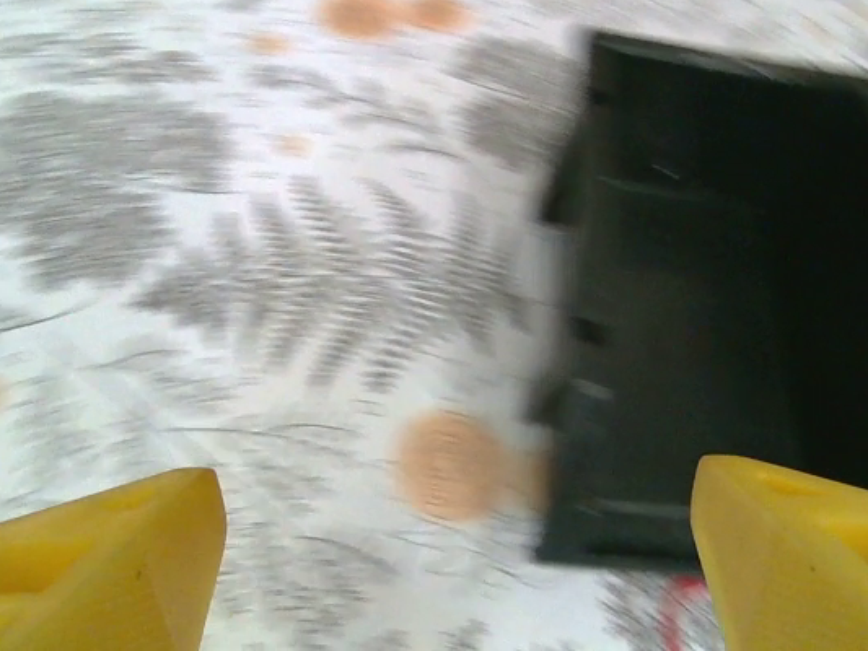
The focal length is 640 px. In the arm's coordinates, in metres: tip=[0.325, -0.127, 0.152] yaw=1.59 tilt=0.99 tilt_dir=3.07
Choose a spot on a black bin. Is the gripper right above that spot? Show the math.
Black bin: pixel (748, 277)
Going straight down, the gripper lands at: (401, 573)
Gap right in the picture ≈ 0.151 m
Gap up in the picture ≈ 0.118 m
Picture right, in the arm's axes = (cos(yaw), sin(yaw)) = (cos(1.59), sin(1.59)) = (-0.019, 1.000)
Picture up, in the arm's axes = (-sin(yaw), cos(yaw)) = (-1.000, -0.019)
Move = gap right × picture right + gap up × picture up = 0.151 × (-0.019, 1.000) + 0.118 × (-1.000, -0.019) = (-0.121, 0.149) m
New position = tip + move = (0.325, -0.127) + (-0.121, 0.149) = (0.204, 0.022) m
Distance to move = √((-0.121)² + 0.149²) = 0.192 m
Lined up (within 0.02 m)? 0.192 ≥ 0.02, so no
